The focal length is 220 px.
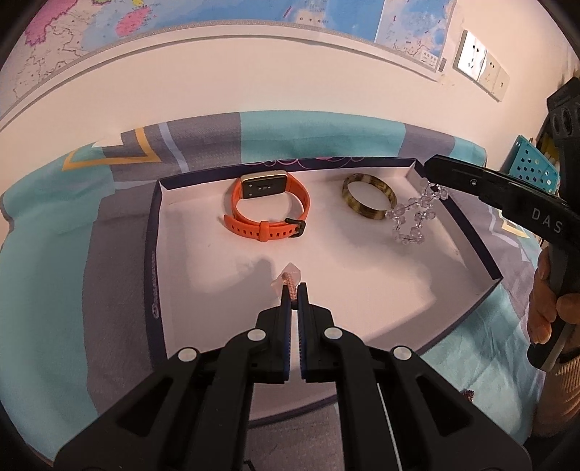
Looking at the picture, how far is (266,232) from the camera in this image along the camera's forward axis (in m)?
0.165

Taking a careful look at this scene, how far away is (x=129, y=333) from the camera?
0.112 m

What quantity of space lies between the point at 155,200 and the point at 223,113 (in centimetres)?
13.3

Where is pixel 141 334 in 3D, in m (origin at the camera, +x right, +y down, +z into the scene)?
(-0.102, 0.068, 0.115)

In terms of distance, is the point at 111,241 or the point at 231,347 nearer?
the point at 231,347

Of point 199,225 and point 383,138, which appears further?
point 383,138

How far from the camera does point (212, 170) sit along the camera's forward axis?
0.178 metres

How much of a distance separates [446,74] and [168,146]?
43.5 cm

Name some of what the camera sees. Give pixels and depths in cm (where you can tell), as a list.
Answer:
- clear crystal bead bracelet [413,217]
- cloth [44,254]
- tortoiseshell bangle [368,196]
- orange watch [270,208]: 19.5 cm
- shallow white tray [189,232]: 16.8 cm
- turquoise perforated basket [533,167]

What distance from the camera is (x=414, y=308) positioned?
0.510 feet

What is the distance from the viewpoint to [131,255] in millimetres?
147

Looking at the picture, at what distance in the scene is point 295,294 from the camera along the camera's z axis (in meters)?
0.111

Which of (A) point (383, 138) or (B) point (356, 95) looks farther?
(A) point (383, 138)

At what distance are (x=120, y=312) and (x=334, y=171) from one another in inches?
9.17

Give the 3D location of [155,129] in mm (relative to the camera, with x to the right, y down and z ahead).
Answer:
(-150, -115, 193)

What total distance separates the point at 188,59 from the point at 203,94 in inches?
1.84

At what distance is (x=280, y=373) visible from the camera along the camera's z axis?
0.208 ft

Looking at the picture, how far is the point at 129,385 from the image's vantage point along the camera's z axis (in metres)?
0.090
